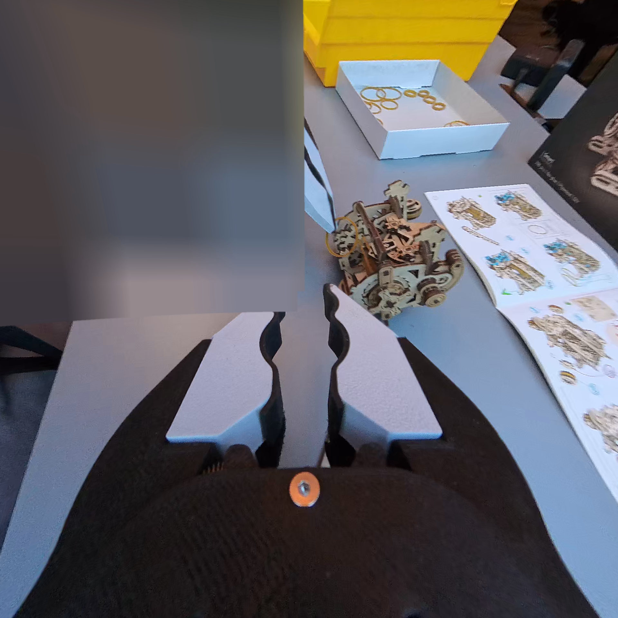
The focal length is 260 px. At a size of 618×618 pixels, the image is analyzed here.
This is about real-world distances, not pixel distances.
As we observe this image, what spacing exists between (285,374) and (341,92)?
16.56 inches

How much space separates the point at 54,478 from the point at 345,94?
0.50m

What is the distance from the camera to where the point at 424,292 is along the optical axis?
168mm

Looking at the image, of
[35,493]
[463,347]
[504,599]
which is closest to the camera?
[504,599]

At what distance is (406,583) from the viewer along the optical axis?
40 millimetres

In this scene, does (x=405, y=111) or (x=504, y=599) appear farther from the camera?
(x=405, y=111)

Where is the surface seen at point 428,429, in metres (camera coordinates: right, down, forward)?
(0.030, 0.030, 0.065)

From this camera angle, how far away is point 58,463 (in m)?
0.15

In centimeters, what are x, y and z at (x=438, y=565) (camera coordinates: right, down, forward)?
(2.0, 4.1, 4.1)

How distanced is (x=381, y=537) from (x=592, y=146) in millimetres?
425

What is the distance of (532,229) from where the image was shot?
0.908ft

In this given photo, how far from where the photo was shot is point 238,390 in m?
0.07

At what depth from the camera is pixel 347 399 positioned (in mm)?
72

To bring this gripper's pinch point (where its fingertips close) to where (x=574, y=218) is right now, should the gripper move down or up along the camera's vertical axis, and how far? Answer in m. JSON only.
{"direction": "up", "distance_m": 0.089}

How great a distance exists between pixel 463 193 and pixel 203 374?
0.34m

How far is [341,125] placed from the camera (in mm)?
354

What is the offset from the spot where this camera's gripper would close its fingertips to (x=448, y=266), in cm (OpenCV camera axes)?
(9.2, -1.4, 1.4)

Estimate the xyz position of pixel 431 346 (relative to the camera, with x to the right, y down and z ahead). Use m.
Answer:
(0.097, 0.029, 0.206)

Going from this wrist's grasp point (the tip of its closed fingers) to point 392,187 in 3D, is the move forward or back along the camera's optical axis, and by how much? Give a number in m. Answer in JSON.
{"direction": "forward", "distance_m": 0.036}

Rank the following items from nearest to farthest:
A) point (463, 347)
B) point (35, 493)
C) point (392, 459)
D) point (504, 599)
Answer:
point (504, 599)
point (392, 459)
point (35, 493)
point (463, 347)

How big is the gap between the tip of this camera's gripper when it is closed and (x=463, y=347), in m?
0.14

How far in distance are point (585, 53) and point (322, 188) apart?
2.58 metres

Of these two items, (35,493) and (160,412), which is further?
(35,493)

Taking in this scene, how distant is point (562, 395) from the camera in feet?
0.62

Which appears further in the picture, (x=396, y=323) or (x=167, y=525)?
(x=396, y=323)

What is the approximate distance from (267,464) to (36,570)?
0.391 feet

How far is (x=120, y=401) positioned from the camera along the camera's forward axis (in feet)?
0.56
